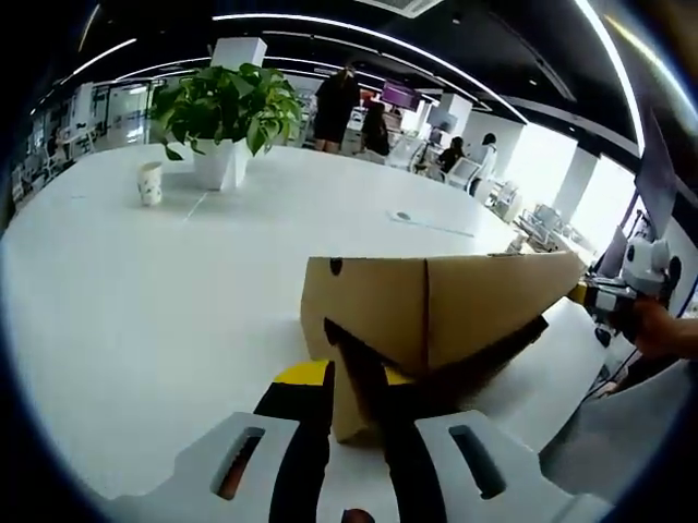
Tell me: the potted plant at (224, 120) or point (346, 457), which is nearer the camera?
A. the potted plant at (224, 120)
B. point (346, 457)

B

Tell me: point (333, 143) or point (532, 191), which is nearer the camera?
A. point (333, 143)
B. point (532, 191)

A

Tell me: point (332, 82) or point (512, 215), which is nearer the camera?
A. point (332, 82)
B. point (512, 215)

A

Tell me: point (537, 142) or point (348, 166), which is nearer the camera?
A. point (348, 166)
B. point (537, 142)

A

